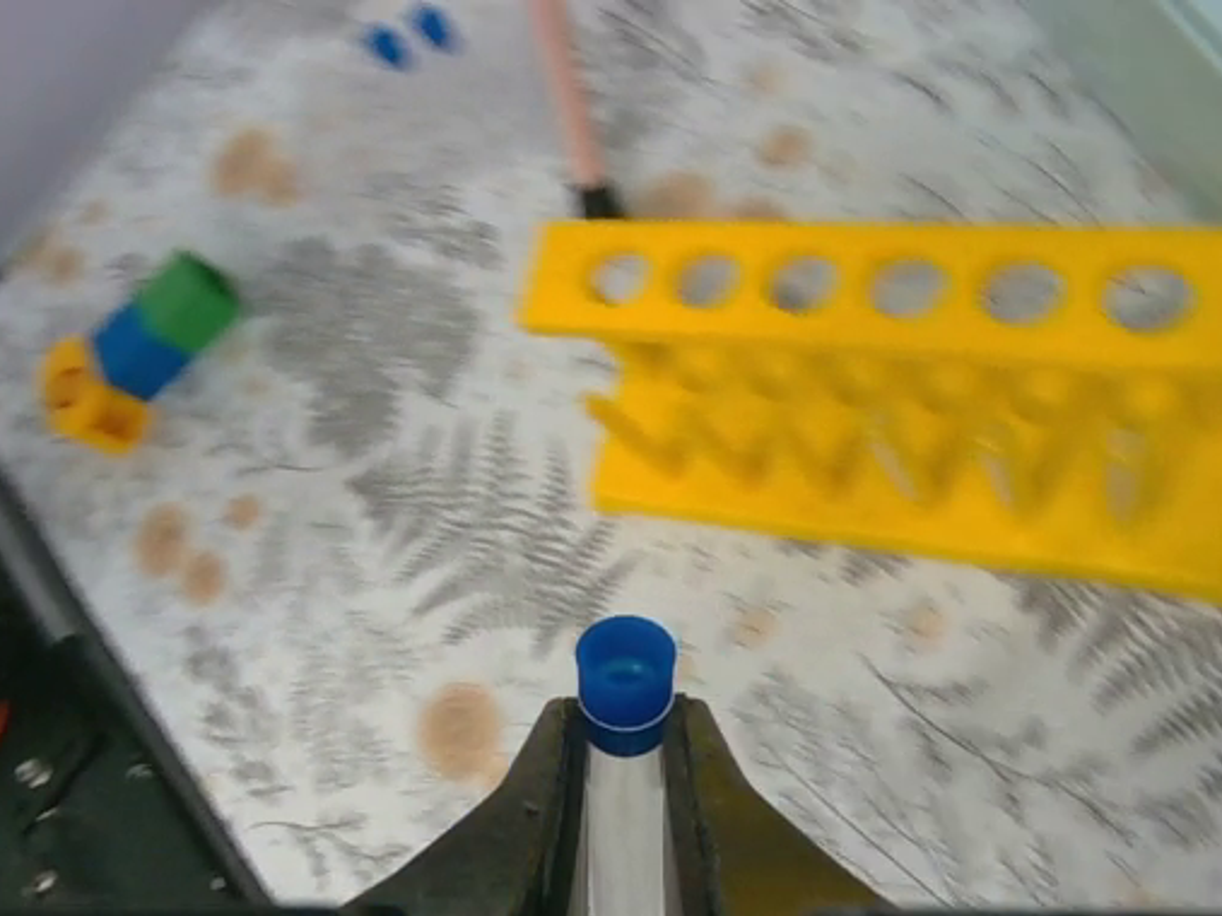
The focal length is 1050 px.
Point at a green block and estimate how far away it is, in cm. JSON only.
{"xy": [186, 302], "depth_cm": 52.6}
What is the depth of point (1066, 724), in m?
0.34
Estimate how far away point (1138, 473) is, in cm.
32.8
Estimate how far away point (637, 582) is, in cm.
41.2
